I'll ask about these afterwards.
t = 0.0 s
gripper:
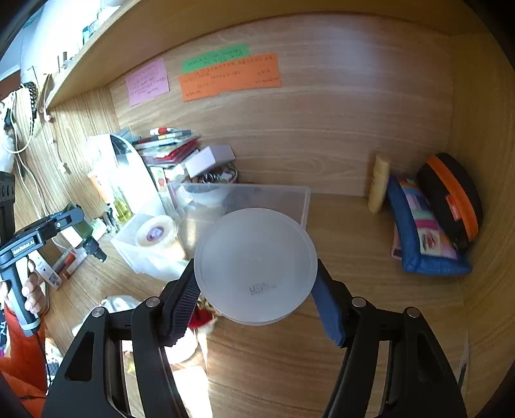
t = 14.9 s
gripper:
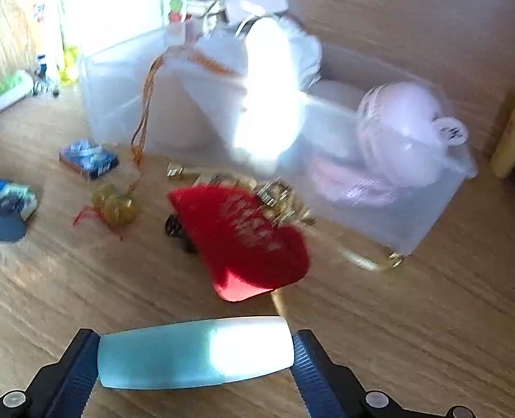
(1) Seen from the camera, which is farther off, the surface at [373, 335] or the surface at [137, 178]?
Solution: surface at [137, 178]
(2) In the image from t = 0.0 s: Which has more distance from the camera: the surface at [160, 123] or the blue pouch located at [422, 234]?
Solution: surface at [160, 123]
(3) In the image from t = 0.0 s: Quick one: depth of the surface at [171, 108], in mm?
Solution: 372
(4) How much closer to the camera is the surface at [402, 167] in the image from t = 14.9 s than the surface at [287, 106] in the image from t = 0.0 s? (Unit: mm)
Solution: 148
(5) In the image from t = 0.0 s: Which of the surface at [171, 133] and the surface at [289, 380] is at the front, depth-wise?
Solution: surface at [289, 380]
